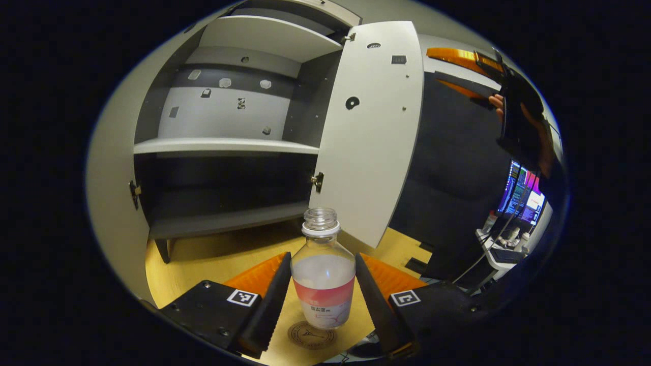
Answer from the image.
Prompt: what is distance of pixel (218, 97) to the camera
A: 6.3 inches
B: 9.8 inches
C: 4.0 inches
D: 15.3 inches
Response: D

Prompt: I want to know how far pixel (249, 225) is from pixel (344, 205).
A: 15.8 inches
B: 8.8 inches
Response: B

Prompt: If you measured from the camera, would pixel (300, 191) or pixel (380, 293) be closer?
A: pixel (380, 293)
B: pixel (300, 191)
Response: A

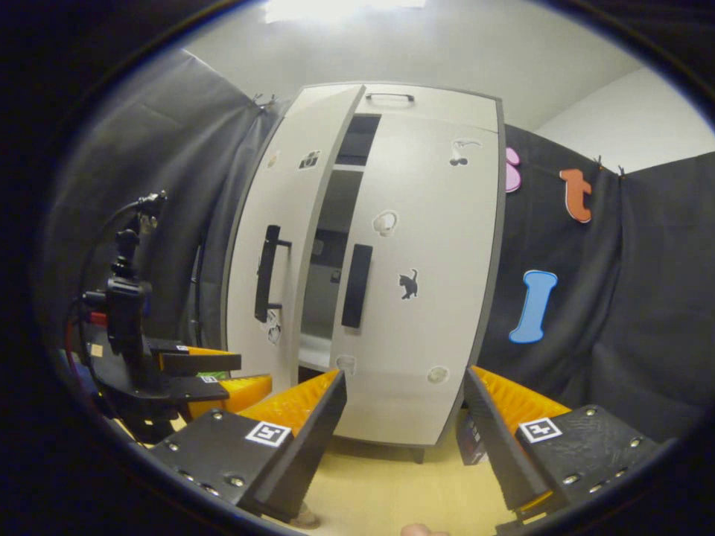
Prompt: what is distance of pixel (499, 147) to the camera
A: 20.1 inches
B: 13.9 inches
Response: B

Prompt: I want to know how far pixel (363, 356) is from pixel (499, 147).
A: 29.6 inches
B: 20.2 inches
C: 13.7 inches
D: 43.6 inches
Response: B

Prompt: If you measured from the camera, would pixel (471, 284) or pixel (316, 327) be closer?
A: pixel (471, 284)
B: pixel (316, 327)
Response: A

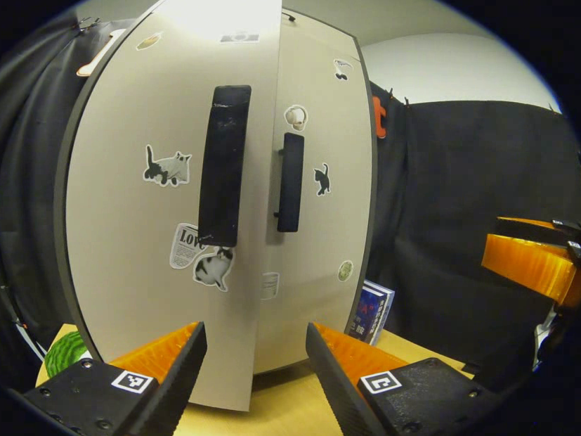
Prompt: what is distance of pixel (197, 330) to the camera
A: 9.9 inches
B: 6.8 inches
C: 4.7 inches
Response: C

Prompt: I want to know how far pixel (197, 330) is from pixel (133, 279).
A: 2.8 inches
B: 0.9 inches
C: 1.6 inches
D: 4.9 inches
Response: D

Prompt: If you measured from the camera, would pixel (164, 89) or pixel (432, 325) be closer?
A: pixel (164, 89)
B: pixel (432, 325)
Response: A

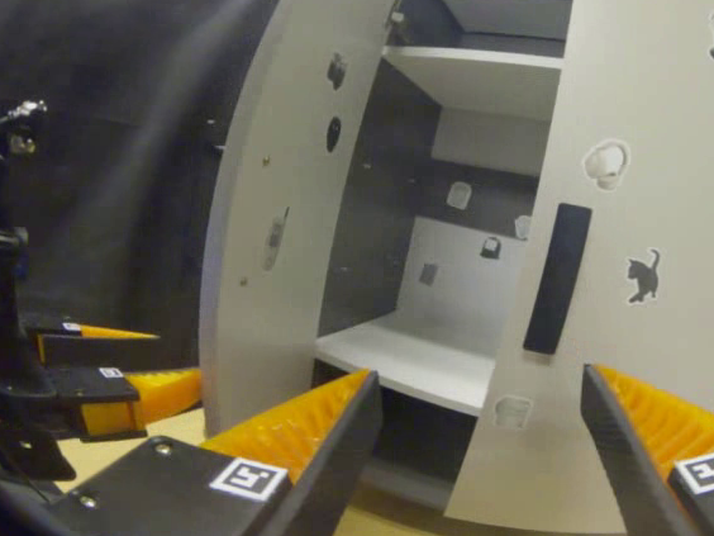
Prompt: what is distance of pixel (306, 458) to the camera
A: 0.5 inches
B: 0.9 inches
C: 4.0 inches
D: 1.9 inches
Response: C

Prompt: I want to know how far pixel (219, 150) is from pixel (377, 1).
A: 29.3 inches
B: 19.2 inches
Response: B

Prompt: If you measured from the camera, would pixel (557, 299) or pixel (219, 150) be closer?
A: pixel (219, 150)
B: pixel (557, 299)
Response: B

